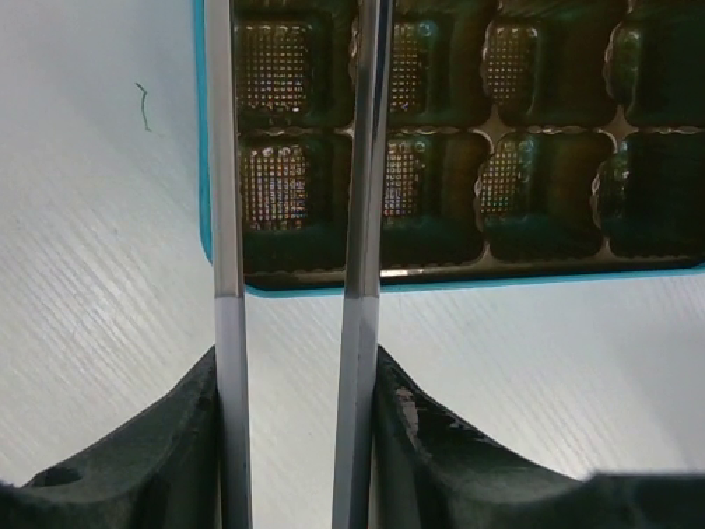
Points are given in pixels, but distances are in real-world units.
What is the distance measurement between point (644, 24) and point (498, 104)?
0.175 ft

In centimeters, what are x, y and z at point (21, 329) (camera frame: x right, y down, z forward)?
(-12.7, 2.5, 22.1)

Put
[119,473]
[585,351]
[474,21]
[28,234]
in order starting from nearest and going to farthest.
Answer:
1. [119,473]
2. [474,21]
3. [28,234]
4. [585,351]

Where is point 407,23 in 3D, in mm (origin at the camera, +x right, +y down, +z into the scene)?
(17, -76, 194)

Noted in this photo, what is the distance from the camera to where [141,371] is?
9.28 inches

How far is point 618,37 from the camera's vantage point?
201 millimetres

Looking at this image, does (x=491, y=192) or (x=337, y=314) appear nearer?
(x=491, y=192)

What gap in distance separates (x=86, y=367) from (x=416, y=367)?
136 mm

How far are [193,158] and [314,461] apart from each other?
13.8cm

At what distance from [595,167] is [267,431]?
0.534 ft

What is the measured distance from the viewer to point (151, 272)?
0.227m

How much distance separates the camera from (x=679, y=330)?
288 millimetres

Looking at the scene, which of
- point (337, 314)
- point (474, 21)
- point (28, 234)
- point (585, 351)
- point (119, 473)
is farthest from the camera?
point (585, 351)

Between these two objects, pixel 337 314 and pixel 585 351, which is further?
pixel 585 351

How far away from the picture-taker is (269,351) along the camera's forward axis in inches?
9.66

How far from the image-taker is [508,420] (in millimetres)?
279

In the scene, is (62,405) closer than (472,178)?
No

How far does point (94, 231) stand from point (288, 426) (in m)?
0.113

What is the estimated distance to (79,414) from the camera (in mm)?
234

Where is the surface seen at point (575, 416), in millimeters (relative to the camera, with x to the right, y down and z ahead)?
(103, 71, 287)

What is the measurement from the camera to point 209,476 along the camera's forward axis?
0.111m

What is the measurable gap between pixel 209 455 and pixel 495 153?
0.139 meters

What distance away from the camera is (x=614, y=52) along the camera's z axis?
20.2 centimetres
